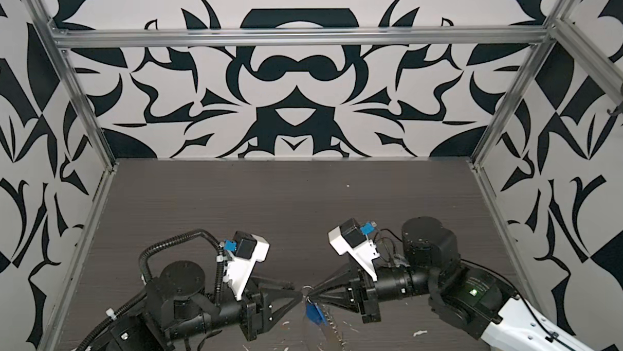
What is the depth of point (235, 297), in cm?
56.1
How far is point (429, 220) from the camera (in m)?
0.549
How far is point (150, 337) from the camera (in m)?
0.529
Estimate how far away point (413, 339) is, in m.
0.878
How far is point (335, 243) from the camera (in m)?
0.561
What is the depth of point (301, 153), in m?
1.257
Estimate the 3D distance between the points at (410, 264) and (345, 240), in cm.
10.1
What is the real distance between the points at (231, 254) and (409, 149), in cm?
88.6
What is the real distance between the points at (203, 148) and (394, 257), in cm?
82.4
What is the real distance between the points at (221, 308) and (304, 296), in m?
0.136
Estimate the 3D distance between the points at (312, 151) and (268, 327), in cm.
77.8
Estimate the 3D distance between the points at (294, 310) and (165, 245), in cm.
25.7
